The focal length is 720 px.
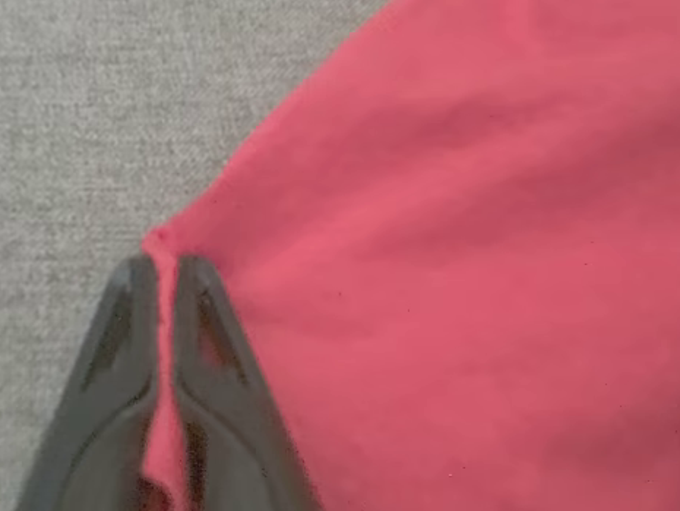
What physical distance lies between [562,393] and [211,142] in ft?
0.20

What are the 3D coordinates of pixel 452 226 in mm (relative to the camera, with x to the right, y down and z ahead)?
(16, -4, 113)

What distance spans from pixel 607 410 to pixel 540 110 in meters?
0.05

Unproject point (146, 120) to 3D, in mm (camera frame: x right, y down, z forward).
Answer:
(-31, -22, 112)

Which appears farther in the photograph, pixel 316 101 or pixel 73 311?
pixel 316 101

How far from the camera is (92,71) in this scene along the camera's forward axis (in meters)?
0.11

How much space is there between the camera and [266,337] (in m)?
0.10

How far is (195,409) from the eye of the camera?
76 millimetres

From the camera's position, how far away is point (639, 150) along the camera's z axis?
0.12m

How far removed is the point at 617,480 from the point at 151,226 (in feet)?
0.23

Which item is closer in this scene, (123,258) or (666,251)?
(123,258)

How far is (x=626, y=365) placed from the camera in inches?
4.23

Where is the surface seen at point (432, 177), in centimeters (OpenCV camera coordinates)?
(1.3, -1.2, 11.6)

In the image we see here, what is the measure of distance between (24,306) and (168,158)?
1.30 inches

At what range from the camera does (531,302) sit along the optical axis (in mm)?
110

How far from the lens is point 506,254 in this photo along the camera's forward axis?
0.11 metres

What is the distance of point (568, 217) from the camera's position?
11.8 centimetres

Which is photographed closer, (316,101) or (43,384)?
(43,384)

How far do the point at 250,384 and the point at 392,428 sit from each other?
0.075 ft

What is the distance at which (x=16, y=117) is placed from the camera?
0.344 ft
